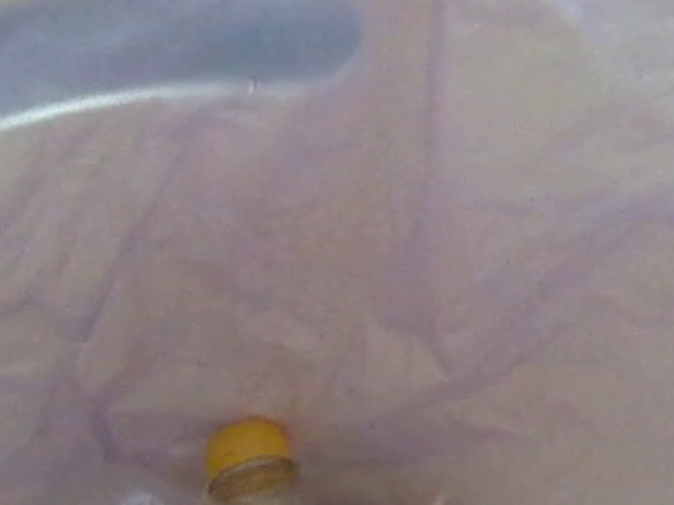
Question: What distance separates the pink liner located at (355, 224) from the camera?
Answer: 0.222 meters.

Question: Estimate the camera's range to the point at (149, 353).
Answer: 0.258 meters.

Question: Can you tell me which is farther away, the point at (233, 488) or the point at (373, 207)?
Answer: The point at (233, 488).

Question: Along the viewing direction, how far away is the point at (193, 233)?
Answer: 0.212 meters.

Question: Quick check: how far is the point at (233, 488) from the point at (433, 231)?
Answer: 0.137 meters.

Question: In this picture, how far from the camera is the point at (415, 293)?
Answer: 0.244 meters.

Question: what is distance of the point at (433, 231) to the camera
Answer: 0.220 meters.

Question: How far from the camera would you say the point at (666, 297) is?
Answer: 0.214 meters.

